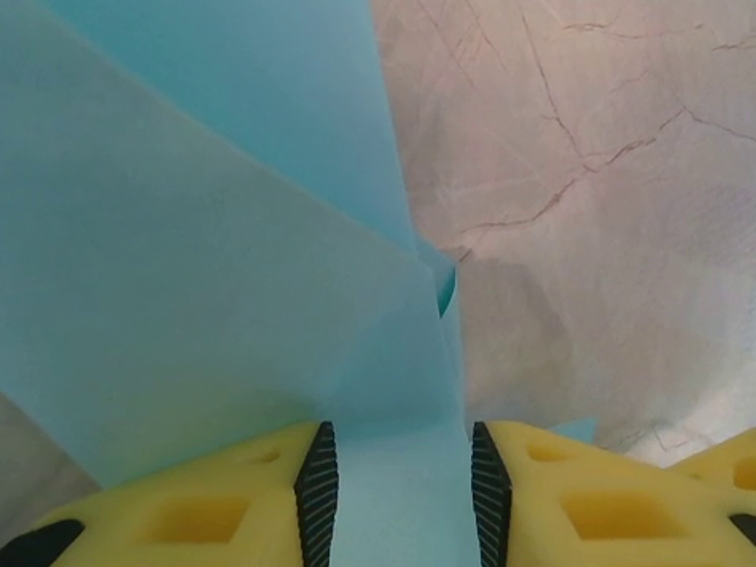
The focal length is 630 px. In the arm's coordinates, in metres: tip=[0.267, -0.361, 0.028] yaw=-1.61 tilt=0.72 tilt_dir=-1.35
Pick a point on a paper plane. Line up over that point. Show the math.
Paper plane: pixel (185, 231)
Going straight down, the gripper lands at: (373, 431)
Offset right in the picture ~ -0.026 m
Offset up in the picture ~ 0.038 m
Picture right, in the arm's axes = (cos(yaw), sin(yaw)) = (cos(-1.61), sin(-1.61)) = (-0.039, -0.999)
Picture up, in the arm's axes = (-sin(yaw), cos(yaw)) = (0.999, -0.039)
Move = offset right * picture right + offset up * picture up = -0.026 * (-0.039, -0.999) + 0.038 * (0.999, -0.039) = (0.039, 0.024) m
Target = tip + move = (0.267, -0.361) + (0.039, 0.024) = (0.306, -0.337) m
Length of the move = sqrt(0.039**2 + 0.024**2) = 0.046 m
Lined up before the move (within 0.02 m)? 0.046 >= 0.02, so no
